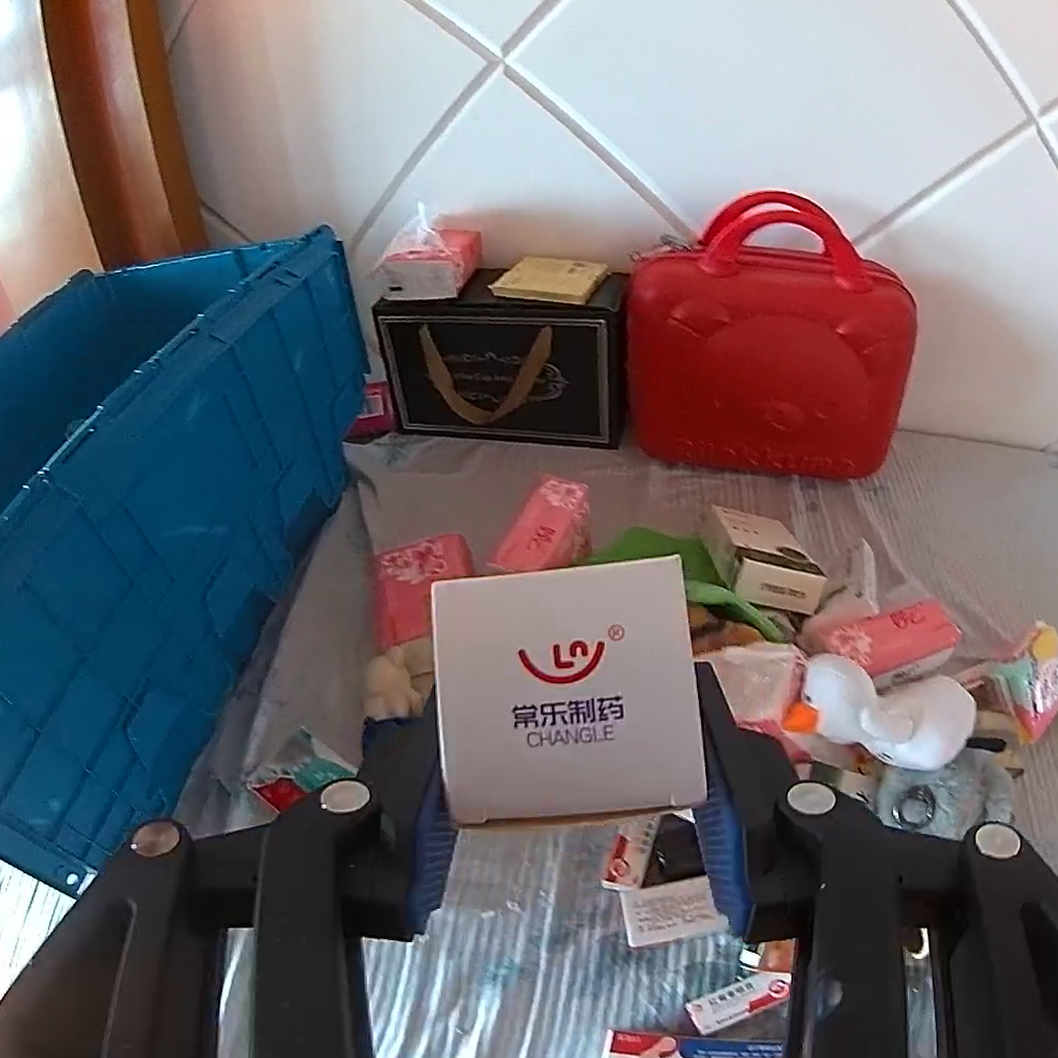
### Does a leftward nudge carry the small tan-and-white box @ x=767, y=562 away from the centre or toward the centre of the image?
toward the centre

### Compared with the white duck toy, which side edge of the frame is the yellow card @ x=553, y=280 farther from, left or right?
right

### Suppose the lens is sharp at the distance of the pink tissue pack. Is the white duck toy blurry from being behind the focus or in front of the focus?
in front of the focus

